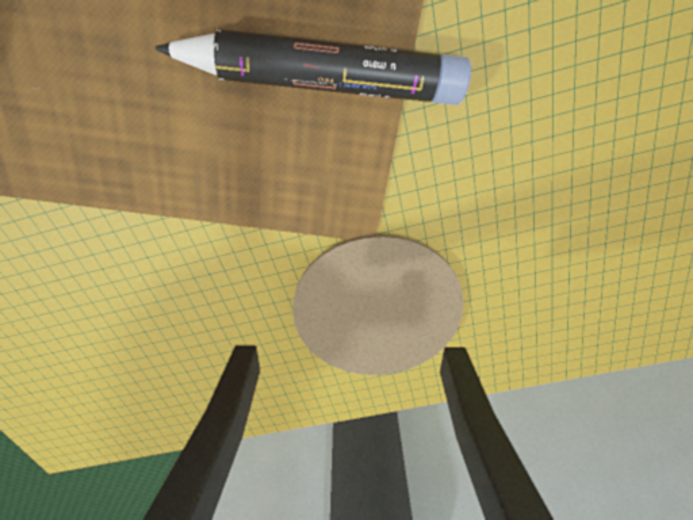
please estimate depth for the marker seen at (x=326, y=65)
[inches]

5.6 in.

The spot at (x=299, y=515) is how far from the camera? [inches]

17.3 in.

For this image, determine the depth of the coaster seen at (x=378, y=305). [inches]

8.5 in.

How far is the marker seen at (x=326, y=65) from the coaster seen at (x=378, y=305)? [inches]

4.9 in.

